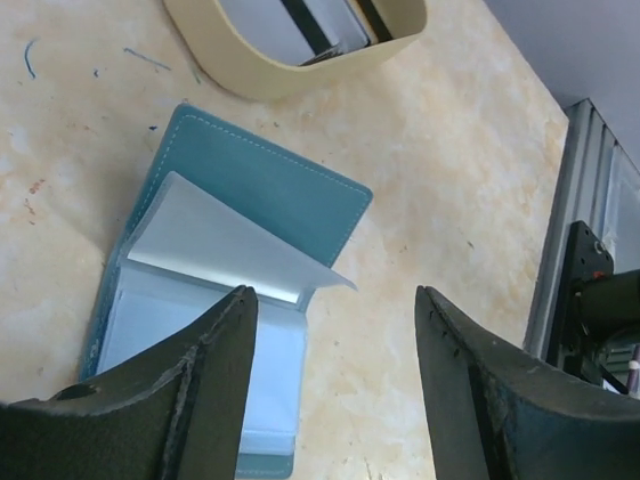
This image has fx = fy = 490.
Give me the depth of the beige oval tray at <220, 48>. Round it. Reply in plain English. Relative to the camera, the beige oval tray at <220, 48> sits at a depth of 25 cm.
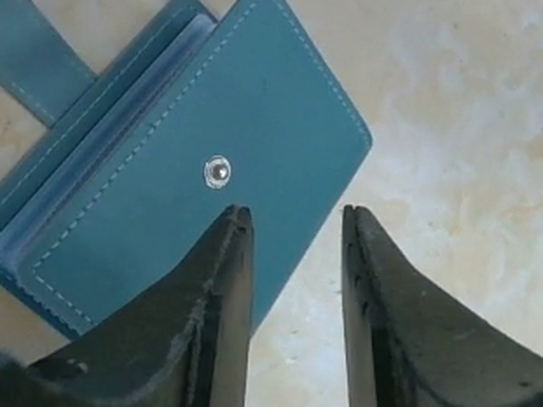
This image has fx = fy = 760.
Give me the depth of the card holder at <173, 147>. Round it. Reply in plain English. Relative to the camera, the card holder at <173, 147> sits at a depth of 19 cm.
